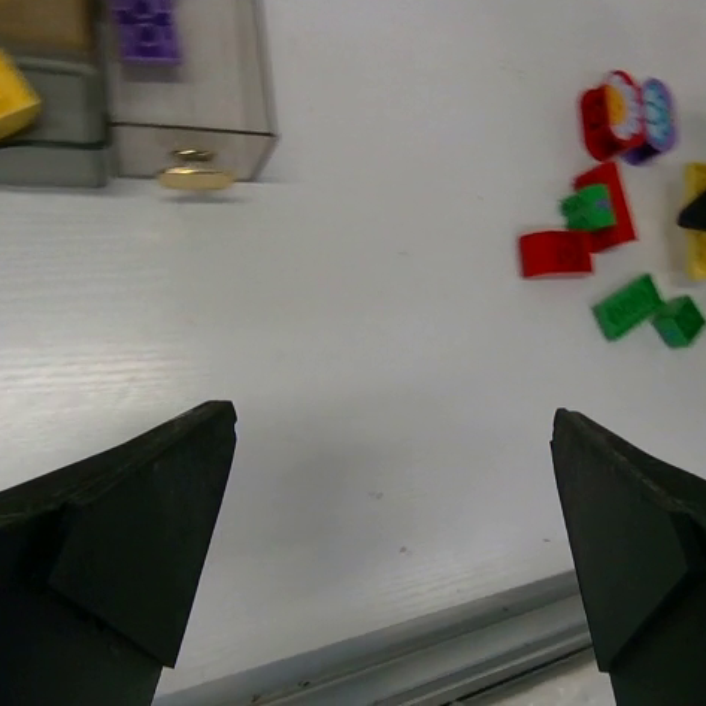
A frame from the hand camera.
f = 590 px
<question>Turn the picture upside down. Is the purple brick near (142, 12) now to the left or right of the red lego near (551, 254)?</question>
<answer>Right</answer>
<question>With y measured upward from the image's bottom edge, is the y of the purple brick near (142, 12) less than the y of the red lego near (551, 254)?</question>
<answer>No</answer>
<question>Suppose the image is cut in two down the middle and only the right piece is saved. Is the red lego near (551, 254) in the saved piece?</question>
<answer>Yes</answer>
